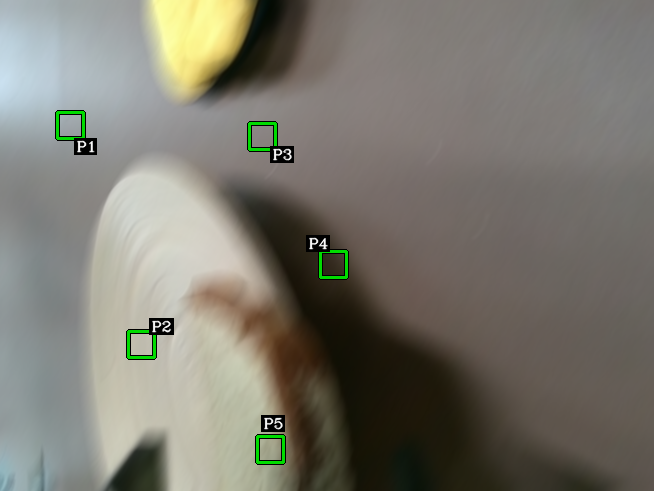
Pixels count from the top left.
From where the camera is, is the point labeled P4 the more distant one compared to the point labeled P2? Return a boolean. False
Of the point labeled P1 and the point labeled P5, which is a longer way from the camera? The point labeled P1 is the farther one.
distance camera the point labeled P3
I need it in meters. I'd estimate 0.273m.
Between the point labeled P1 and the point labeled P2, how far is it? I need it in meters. It comes to 0.283m.
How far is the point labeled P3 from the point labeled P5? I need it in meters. Somewhere around 0.162m.
